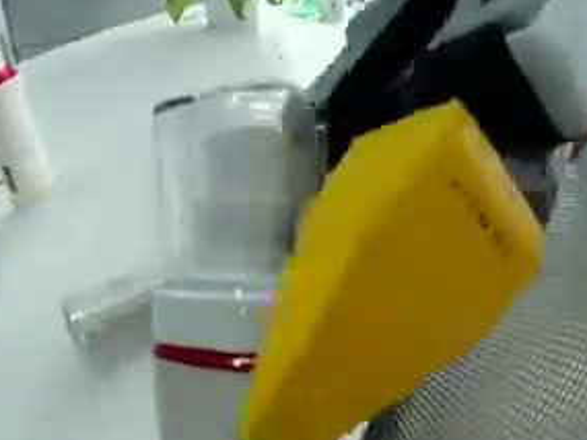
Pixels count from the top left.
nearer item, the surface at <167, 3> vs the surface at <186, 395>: surface at <186, 395>
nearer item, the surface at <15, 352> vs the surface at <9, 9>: surface at <15, 352>
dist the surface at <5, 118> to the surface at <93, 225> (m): 0.131
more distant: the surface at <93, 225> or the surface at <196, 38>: surface at <196, 38>
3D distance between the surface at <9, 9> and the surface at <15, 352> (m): 3.629
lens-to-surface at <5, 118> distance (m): 0.309
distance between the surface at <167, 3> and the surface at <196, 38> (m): 0.250
